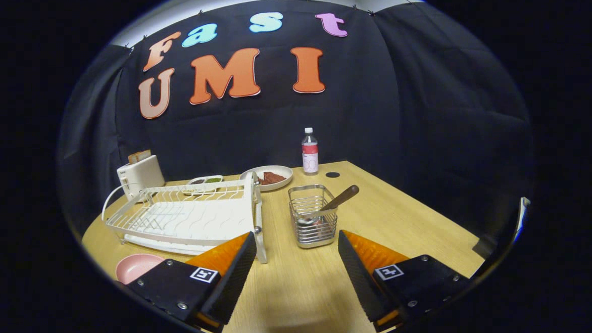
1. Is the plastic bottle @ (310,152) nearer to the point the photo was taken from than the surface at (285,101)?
Yes.
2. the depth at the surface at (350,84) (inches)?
28.0 in.
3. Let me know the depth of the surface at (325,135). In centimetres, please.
77.9 cm.
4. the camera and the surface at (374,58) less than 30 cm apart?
No.
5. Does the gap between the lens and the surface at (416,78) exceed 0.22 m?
Yes.
